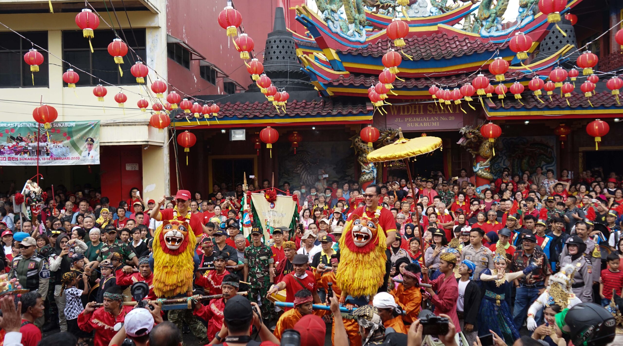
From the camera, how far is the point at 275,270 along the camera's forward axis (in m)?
6.89

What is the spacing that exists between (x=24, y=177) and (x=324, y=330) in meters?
16.4

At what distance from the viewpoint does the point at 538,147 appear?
1482cm

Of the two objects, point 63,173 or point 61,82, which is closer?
point 61,82

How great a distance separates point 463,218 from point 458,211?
73 cm

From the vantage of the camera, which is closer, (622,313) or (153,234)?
(622,313)

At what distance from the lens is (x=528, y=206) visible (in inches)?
376

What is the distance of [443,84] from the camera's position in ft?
41.9

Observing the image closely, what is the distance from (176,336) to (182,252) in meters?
2.79

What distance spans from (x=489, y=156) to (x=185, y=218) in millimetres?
9993

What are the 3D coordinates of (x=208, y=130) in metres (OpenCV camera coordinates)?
(-3.34, -1.38, 14.88)

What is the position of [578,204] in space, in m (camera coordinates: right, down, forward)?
(5.90, 0.69, 10.16)

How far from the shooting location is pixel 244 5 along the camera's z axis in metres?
22.3

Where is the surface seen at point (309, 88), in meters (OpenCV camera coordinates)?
(-0.08, -3.00, 16.22)

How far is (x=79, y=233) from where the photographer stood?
782 centimetres

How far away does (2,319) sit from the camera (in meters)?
3.39

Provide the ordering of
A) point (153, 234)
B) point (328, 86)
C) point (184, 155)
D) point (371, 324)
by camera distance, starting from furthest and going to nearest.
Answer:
1. point (184, 155)
2. point (328, 86)
3. point (153, 234)
4. point (371, 324)

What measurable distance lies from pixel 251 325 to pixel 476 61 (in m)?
11.2

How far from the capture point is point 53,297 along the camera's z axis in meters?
7.21

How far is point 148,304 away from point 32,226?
7102mm

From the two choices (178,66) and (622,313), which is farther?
(178,66)

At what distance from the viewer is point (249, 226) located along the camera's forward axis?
30.6ft

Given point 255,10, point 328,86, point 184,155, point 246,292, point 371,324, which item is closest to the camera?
point 371,324
